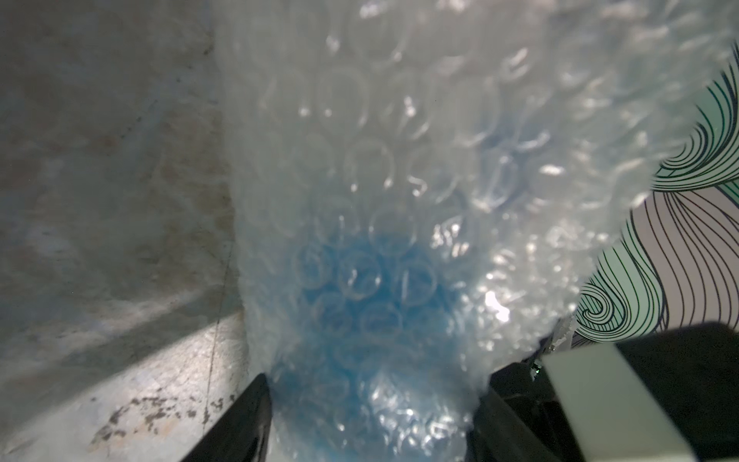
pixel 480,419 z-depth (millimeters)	79
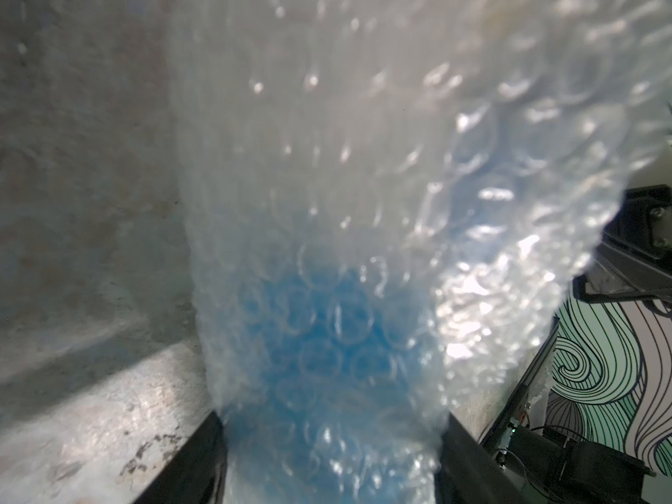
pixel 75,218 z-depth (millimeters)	87
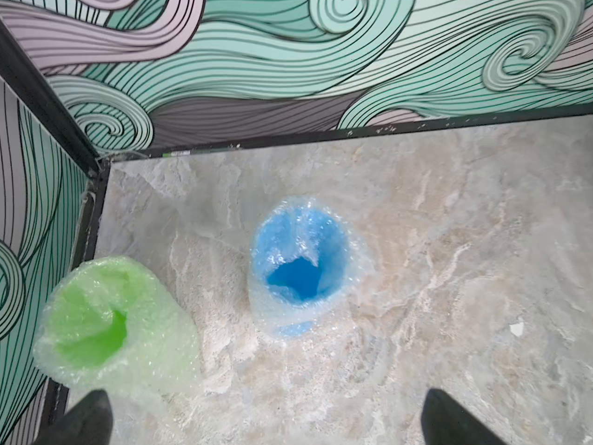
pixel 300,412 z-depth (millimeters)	365
